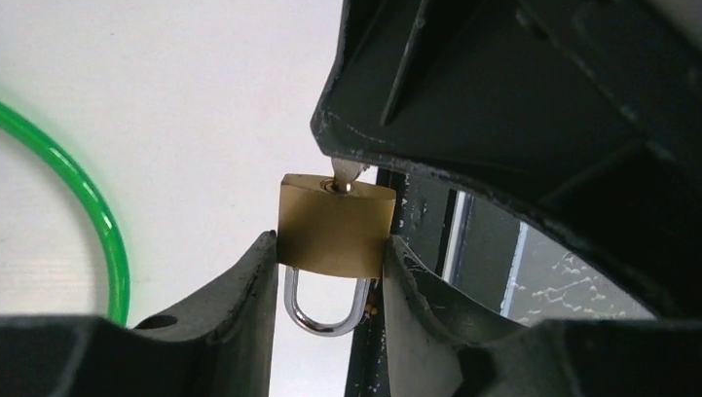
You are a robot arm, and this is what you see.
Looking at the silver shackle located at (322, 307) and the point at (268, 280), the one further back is the silver shackle located at (322, 307).
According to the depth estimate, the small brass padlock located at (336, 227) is 130 millimetres from the camera.
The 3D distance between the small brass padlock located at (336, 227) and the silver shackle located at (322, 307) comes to 211 millimetres.
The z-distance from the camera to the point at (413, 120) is 91 millimetres.
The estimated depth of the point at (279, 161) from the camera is 279 millimetres.
